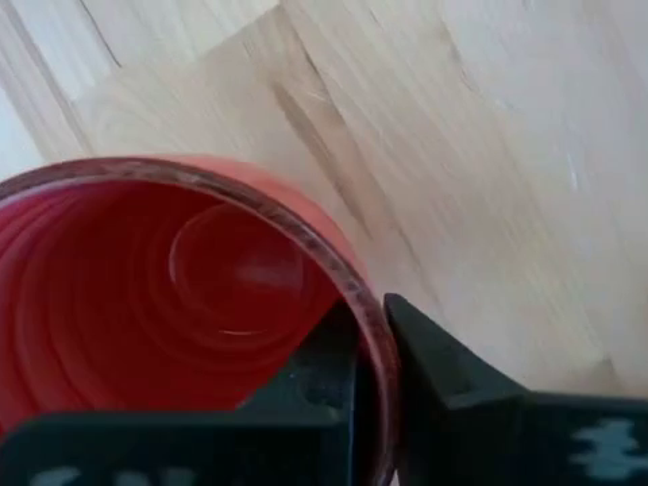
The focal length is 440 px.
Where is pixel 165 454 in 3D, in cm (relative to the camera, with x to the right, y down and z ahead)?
(-1.3, 1.7, 3.5)

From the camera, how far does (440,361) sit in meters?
0.071

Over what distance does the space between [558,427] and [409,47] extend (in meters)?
0.147

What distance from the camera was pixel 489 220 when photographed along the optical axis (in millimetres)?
163

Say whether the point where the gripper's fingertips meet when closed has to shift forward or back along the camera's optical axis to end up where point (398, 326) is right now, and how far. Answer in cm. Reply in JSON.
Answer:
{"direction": "back", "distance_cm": 2.4}

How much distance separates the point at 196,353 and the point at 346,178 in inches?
3.26

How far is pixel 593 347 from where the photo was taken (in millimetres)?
166

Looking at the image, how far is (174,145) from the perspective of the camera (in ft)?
0.578

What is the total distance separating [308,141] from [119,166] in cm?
10.3

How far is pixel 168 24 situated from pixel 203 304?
10.8cm

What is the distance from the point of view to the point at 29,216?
0.316 feet

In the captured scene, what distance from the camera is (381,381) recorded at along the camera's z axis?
2.99 inches

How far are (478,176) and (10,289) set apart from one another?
14.8cm

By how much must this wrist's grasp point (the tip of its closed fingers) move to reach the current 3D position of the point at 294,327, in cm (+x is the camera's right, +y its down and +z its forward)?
(-2.1, 1.1, 4.7)

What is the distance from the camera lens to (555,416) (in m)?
0.037

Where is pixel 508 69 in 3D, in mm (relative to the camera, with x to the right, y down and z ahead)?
(64, -61, 153)

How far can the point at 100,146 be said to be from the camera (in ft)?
0.595

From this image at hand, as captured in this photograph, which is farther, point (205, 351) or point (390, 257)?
point (390, 257)

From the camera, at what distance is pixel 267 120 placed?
169 mm

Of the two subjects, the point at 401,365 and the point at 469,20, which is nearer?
the point at 401,365

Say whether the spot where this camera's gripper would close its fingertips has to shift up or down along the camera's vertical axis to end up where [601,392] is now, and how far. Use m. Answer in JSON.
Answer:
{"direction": "down", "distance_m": 0.039}

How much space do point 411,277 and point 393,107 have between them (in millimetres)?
65

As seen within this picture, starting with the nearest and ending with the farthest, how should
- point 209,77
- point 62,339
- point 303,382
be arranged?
point 303,382, point 62,339, point 209,77

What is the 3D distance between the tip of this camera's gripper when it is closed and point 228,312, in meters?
0.065

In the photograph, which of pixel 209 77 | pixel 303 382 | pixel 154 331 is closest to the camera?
pixel 303 382

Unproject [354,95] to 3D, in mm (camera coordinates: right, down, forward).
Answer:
(11, -55, 162)

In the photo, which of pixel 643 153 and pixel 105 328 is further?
pixel 643 153
